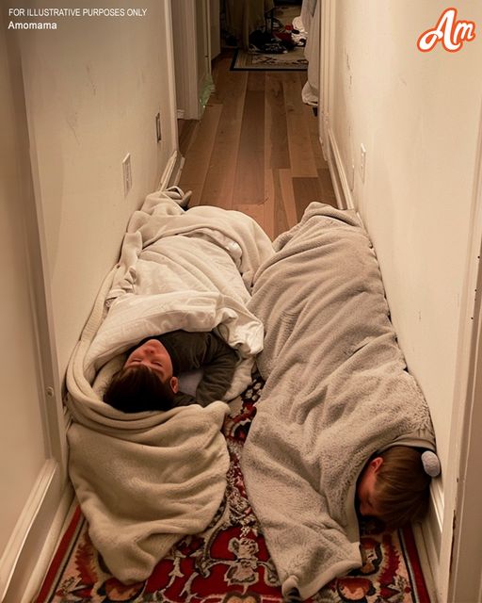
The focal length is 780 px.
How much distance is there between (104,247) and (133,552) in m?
1.00

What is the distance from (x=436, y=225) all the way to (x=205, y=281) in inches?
34.0

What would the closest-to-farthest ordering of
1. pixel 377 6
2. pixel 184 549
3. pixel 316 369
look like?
pixel 184 549 < pixel 316 369 < pixel 377 6

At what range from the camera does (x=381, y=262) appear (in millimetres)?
2240

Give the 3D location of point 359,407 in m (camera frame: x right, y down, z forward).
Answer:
(0.25, 0.23, 1.68)

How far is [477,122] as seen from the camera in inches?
47.1

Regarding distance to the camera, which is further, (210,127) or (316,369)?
(210,127)

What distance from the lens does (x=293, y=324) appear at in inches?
82.9

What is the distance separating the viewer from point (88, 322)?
2.00 meters

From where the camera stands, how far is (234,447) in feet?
5.90

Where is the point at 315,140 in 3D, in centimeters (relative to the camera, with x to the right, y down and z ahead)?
(39, -84, 408)

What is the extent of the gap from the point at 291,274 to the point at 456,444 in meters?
1.07

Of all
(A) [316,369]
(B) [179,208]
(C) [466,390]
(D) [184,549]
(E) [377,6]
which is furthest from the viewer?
(B) [179,208]

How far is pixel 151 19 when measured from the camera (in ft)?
9.84

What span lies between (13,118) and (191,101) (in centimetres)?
325

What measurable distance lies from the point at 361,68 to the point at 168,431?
161cm

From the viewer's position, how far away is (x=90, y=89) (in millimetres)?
2061

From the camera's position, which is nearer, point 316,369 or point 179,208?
point 316,369

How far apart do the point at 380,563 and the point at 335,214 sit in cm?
131

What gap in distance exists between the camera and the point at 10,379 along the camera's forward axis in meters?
1.36

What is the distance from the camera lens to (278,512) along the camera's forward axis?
1564 mm

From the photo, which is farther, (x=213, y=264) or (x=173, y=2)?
(x=173, y=2)

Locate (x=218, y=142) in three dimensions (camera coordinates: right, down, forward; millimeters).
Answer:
(-117, -837, 4109)
